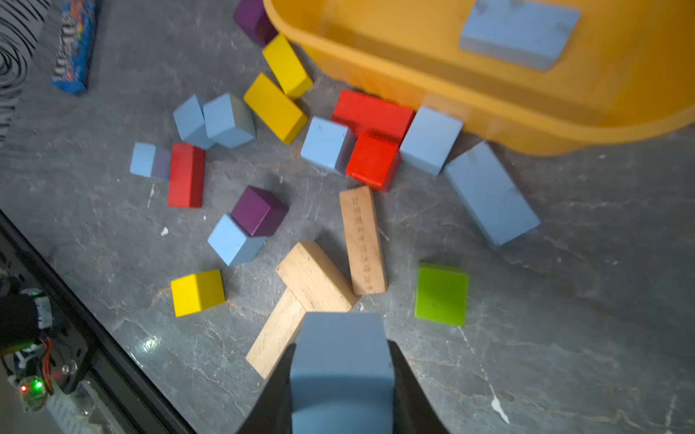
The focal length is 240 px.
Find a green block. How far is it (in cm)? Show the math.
Position in the image: (441, 293)
Endpoints: (416, 292), (467, 297)
Size in the image = √((467 − 416)² + (297 − 292)²) = 51 px
True size ≈ 3.0 cm
Distance = focal length × true size / size in the image = 240 × 3.0 / 51 = 14.1 cm
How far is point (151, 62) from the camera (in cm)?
28.4
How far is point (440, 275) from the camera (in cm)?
15.2
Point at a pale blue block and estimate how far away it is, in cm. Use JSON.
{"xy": [341, 338], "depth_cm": 8.2}
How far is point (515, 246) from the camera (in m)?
0.166
